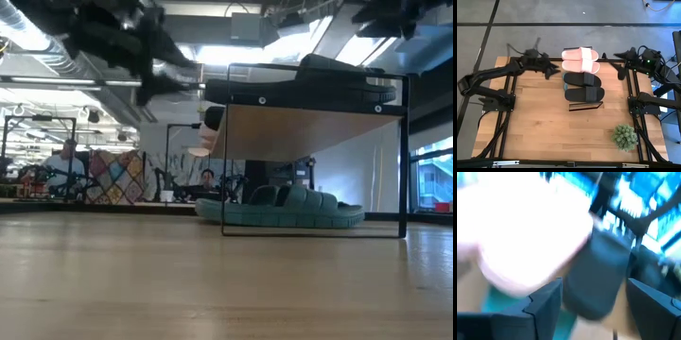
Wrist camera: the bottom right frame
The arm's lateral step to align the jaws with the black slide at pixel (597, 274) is 1.2 cm to the right.
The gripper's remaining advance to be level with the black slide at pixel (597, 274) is 7.2 cm.
